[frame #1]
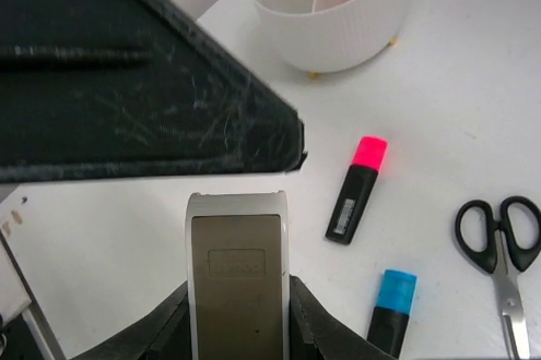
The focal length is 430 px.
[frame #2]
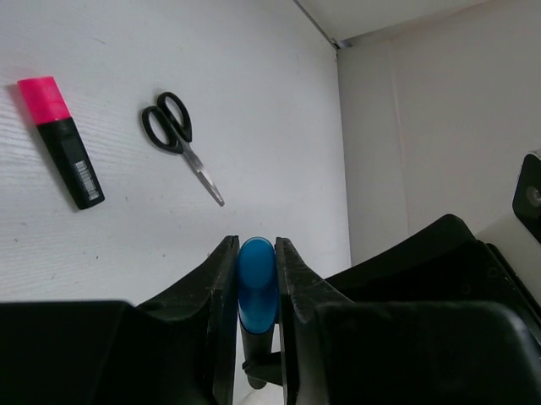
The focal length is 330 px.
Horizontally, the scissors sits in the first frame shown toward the right.
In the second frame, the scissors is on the left.
